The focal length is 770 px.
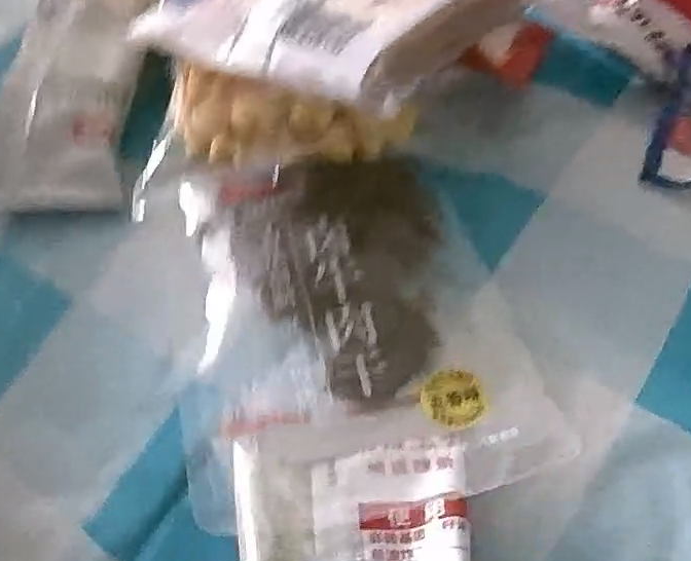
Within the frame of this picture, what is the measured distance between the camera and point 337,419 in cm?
21.7

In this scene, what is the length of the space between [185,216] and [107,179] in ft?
0.12

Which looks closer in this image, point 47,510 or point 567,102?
point 47,510

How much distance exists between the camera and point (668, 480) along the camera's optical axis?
0.20 metres

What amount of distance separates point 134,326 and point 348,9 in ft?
0.40

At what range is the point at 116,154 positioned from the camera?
29.5 centimetres

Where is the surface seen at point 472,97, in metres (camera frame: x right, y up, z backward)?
(0.050, 0.074, -0.299)

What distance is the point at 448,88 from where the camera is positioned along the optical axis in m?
0.30

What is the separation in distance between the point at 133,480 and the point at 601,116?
0.22 metres

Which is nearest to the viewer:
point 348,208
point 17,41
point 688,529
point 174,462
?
point 688,529

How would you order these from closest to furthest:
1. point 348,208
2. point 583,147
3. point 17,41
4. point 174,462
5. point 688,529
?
1. point 688,529
2. point 174,462
3. point 348,208
4. point 583,147
5. point 17,41

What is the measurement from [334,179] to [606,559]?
0.465ft

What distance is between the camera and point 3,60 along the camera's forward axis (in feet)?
1.19

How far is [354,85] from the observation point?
0.22m

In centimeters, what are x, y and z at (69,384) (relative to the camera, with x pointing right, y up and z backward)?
(-8.9, -3.1, -23.5)

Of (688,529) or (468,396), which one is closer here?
(688,529)

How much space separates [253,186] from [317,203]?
2.1 centimetres

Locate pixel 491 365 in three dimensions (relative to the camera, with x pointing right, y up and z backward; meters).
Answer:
(0.043, -0.025, -0.225)

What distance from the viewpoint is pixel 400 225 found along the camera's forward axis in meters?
0.25

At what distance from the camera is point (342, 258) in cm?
24.0

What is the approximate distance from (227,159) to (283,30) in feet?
0.15

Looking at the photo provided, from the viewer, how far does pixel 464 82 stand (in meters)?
0.30
